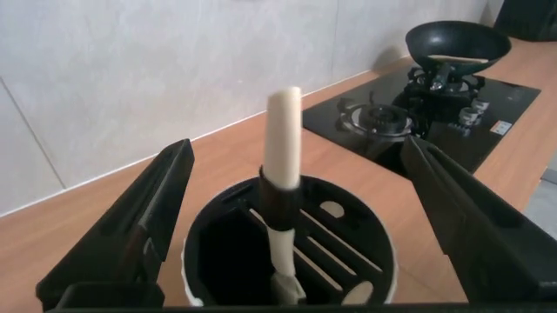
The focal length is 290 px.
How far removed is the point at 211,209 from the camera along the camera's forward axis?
0.217 meters

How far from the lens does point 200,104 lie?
650 mm

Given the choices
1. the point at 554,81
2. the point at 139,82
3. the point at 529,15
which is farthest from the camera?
the point at 529,15

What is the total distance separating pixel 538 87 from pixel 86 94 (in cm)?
115.6

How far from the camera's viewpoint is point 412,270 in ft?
1.278

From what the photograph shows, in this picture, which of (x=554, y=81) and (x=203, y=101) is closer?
(x=203, y=101)

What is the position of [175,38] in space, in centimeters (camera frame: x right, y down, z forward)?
(-19.6, -23.4, 54.7)

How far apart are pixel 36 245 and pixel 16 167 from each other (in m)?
0.150

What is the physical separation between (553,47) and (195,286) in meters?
1.650

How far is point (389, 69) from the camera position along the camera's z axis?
0.983 m

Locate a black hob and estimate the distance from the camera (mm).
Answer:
[418,113], 683 mm

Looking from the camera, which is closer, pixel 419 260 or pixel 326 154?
pixel 419 260

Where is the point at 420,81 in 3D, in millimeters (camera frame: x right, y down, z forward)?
(380, -208, 748)

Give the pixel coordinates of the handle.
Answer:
[285, 130]

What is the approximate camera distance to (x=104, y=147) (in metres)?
0.561

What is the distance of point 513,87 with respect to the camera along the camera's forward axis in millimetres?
823

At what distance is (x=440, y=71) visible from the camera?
0.673 m

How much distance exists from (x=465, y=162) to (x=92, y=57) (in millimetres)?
693

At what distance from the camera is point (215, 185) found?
543 millimetres

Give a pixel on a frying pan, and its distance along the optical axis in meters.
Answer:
[457,39], 0.879 meters

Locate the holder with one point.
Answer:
(210,243)
